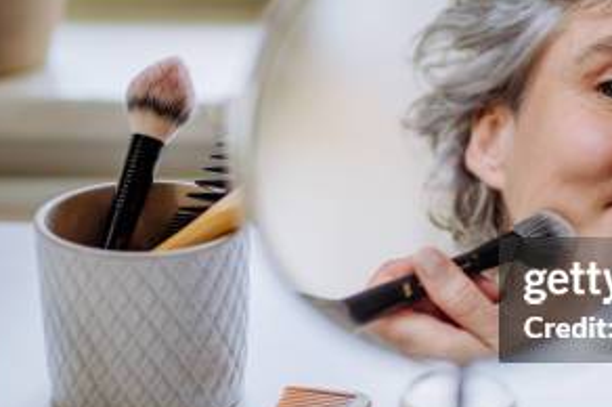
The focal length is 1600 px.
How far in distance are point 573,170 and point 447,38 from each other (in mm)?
78

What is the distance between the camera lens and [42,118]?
1.15 m

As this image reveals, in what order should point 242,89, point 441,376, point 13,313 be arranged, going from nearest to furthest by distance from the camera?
point 242,89, point 441,376, point 13,313

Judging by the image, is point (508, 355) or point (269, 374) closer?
point (508, 355)

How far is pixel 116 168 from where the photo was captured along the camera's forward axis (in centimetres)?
117

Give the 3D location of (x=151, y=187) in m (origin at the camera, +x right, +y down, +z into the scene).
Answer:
(-0.08, -0.01, 0.84)

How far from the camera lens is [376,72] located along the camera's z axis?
2.18ft

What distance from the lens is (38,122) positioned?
1148 millimetres

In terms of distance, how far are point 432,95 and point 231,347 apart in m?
0.21

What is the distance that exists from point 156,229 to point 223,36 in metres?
0.42

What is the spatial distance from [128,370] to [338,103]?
8.3 inches

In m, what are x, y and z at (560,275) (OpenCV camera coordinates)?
(0.11, 0.03, 0.68)

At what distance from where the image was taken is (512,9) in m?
0.67

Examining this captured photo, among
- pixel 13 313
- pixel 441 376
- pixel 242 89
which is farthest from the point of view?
pixel 13 313

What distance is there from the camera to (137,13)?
4.25 ft

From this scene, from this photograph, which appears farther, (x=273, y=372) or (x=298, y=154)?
(x=273, y=372)

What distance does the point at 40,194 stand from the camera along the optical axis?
115cm

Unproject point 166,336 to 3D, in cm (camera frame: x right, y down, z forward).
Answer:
(-7, 7, 79)

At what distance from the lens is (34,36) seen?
1175mm

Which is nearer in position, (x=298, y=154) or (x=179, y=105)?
(x=298, y=154)

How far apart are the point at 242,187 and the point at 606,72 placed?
161mm

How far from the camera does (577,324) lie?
27.8 inches

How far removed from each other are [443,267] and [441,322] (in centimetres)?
2
